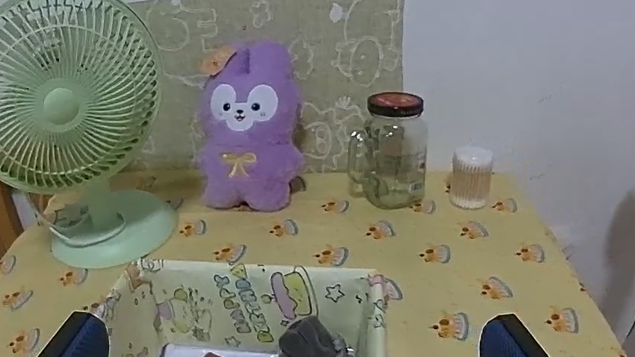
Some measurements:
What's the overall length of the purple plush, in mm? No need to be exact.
roughly 221 millimeters
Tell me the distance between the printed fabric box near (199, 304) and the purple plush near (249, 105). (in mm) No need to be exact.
roughly 304 millimeters
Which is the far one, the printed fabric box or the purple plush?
the purple plush
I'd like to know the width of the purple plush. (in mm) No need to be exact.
roughly 121 millimeters
